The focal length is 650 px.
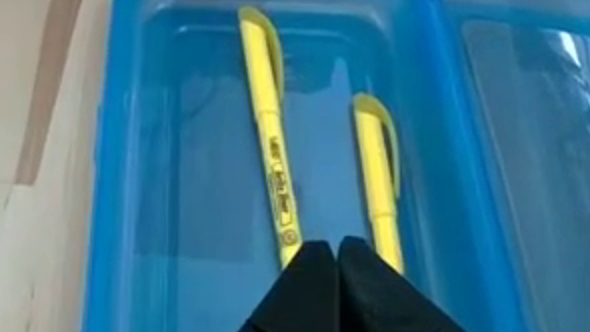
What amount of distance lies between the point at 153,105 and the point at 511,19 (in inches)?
7.73

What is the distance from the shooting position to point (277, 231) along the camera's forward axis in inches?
10.65

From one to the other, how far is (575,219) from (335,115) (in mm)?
118

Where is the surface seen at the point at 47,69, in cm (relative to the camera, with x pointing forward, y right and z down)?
(29.1, -11.5, -4.5)

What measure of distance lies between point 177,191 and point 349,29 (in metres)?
0.13

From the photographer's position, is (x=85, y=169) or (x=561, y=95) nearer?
(x=85, y=169)

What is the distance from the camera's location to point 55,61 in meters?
0.29

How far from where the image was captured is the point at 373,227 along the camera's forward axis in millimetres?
276

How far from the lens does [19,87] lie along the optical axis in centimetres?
28.5

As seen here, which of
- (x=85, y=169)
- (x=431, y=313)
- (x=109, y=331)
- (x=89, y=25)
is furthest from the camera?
(x=89, y=25)

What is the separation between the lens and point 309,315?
0.252 ft

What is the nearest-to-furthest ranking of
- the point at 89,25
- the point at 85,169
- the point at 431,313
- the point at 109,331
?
1. the point at 431,313
2. the point at 109,331
3. the point at 85,169
4. the point at 89,25

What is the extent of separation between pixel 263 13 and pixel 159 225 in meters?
0.13

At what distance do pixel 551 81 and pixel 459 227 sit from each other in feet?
0.38

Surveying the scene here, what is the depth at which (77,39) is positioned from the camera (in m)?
0.30

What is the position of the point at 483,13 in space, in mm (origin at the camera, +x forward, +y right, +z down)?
(343, 97, -80)

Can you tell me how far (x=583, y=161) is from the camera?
0.32 metres

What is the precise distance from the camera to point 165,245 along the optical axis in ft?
0.85

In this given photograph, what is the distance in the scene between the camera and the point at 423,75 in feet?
0.99

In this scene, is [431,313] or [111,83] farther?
[111,83]

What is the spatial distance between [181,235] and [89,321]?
5.0cm

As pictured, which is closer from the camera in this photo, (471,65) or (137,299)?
(137,299)

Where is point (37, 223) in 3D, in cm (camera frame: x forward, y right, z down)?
(25.4, -10.4, 2.3)
